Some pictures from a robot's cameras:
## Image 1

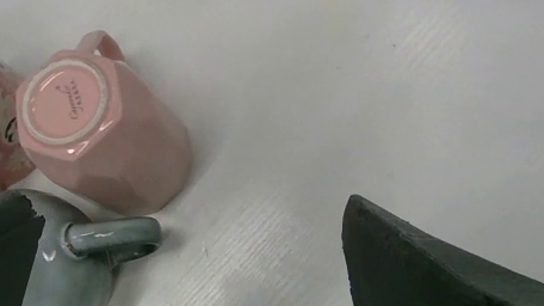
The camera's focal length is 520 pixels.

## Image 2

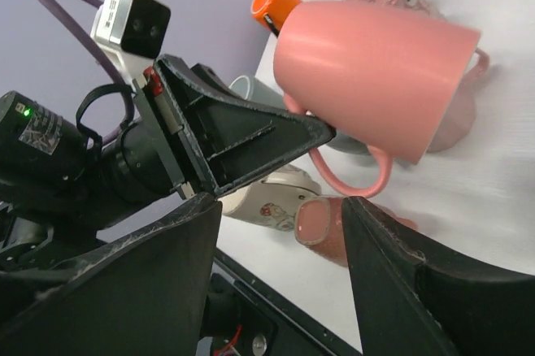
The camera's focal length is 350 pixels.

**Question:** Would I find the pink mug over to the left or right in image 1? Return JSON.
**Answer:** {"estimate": "left"}

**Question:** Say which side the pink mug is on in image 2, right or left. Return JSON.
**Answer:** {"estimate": "right"}

